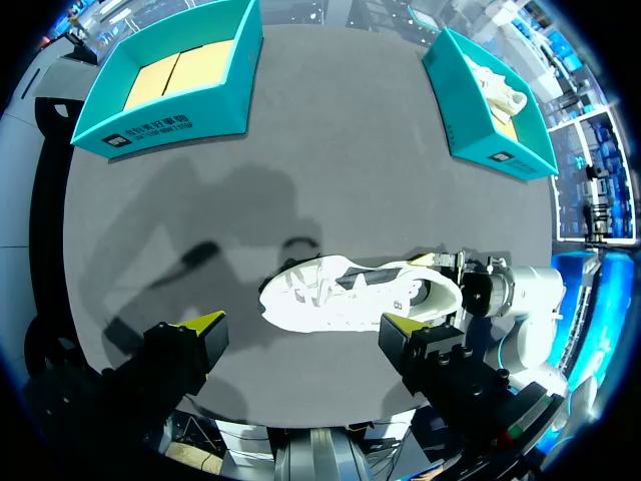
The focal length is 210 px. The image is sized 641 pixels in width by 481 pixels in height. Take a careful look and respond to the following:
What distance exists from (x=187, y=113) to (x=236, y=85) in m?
0.082

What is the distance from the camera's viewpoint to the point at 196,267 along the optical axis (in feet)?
1.059

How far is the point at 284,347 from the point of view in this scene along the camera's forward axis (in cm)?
33.7

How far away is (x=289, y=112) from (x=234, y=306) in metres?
0.349

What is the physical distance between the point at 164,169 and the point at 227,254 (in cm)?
20.9

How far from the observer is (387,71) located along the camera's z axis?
339mm

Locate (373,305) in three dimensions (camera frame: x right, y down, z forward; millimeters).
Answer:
(77, 84, 256)

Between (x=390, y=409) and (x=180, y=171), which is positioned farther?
(x=390, y=409)

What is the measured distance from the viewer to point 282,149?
329 mm

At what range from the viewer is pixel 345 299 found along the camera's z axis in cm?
26.1

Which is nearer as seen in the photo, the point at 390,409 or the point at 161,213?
the point at 161,213

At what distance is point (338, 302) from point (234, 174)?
0.255m

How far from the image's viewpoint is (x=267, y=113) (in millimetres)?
324

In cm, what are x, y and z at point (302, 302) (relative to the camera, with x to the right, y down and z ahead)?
(-1.4, 8.3, 27.4)

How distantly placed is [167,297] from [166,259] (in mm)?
72

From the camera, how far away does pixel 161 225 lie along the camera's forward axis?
31.5 cm

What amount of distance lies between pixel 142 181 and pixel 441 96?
2.164 feet

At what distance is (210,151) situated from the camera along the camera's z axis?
0.319 meters

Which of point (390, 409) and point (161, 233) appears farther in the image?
point (390, 409)

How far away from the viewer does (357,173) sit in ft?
1.114

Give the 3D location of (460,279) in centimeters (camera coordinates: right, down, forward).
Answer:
(25.0, 6.7, 29.4)
